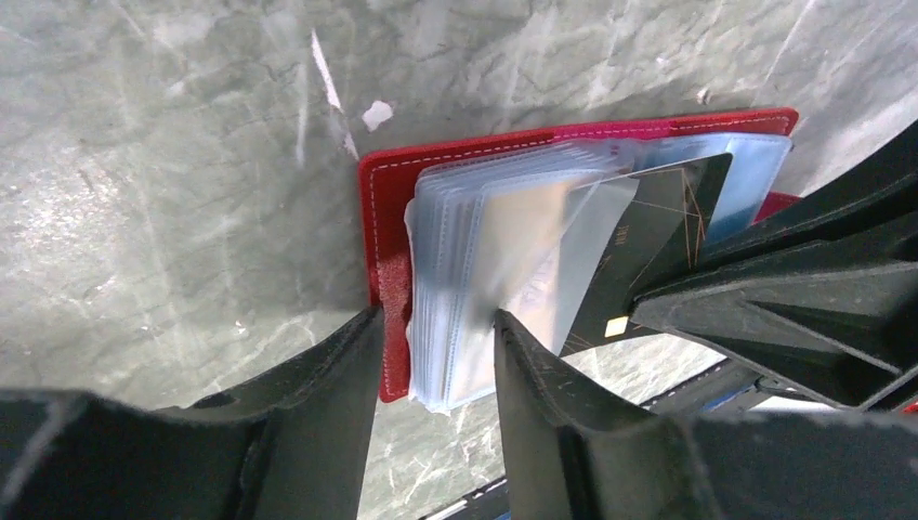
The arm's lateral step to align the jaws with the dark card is 2.9 inches to the right.
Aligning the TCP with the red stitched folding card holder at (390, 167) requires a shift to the left.
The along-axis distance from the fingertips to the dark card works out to 1.0 inches.
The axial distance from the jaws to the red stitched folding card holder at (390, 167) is 0.6 inches.
